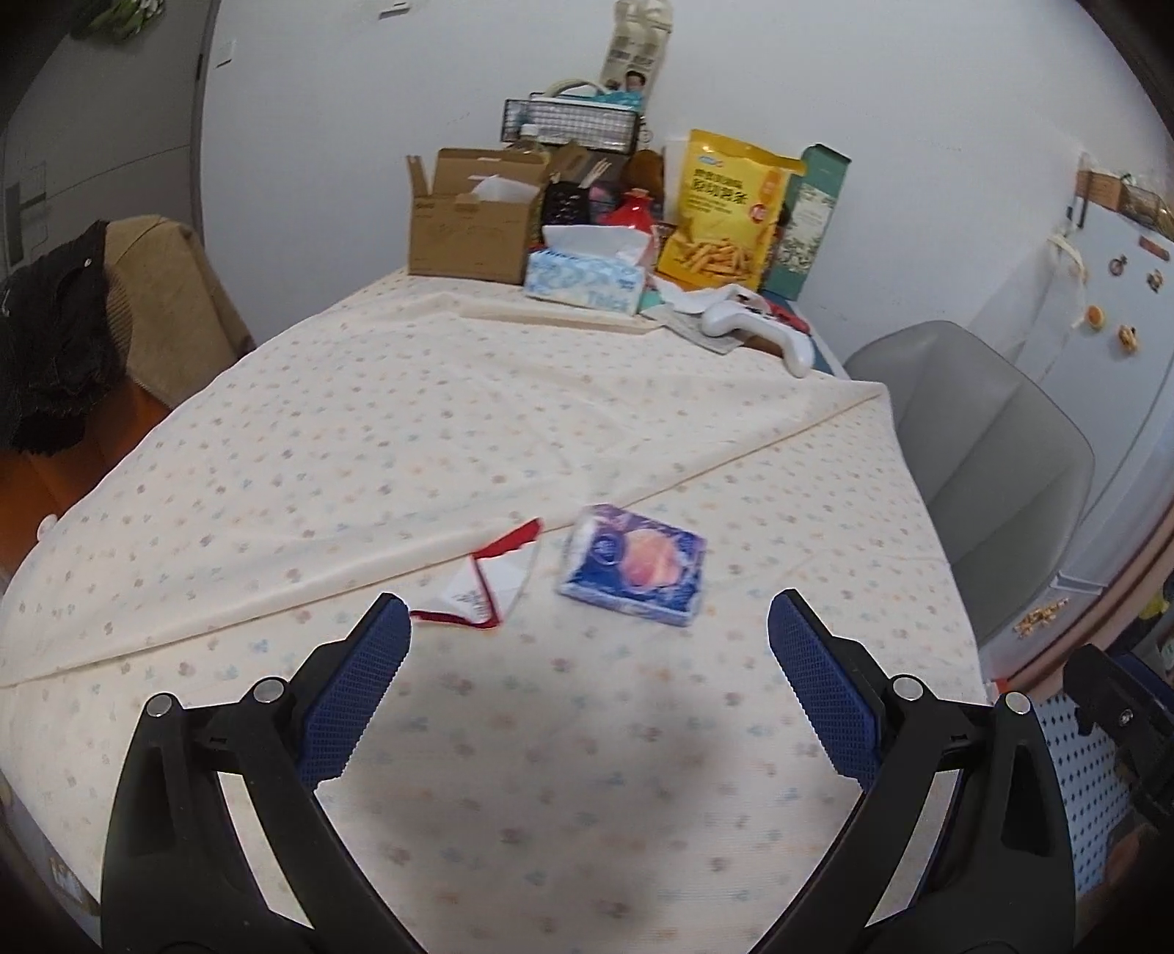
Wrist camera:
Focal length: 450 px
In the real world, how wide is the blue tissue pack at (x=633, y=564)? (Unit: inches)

about 3.0 in

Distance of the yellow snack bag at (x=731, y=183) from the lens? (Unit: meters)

about 0.626 m

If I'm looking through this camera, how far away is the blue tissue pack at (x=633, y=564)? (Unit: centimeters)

about 23.3 cm

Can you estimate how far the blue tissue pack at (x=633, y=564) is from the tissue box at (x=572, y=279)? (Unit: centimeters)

about 38.5 cm

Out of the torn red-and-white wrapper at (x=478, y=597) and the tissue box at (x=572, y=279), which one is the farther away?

the tissue box

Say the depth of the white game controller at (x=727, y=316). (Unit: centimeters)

about 53.1 cm

